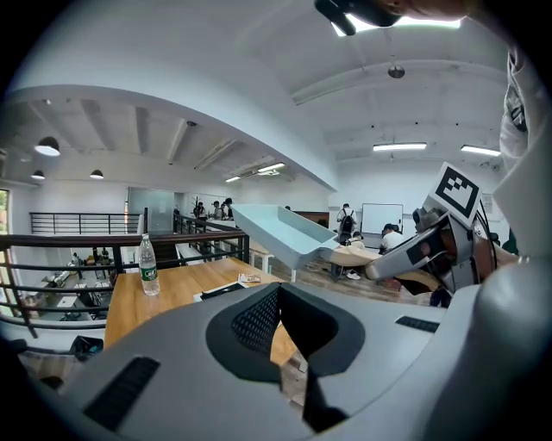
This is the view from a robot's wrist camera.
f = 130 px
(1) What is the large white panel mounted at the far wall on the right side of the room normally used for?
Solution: It is normally used for writing or drawing information for others to see.
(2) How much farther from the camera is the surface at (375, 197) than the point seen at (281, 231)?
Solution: 3.08 m
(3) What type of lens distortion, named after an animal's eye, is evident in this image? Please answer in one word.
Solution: Fisheye
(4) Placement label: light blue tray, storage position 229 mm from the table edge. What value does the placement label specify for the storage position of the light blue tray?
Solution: 229 mm
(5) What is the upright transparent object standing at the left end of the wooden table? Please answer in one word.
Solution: Bottle
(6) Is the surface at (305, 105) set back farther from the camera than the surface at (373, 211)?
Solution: no
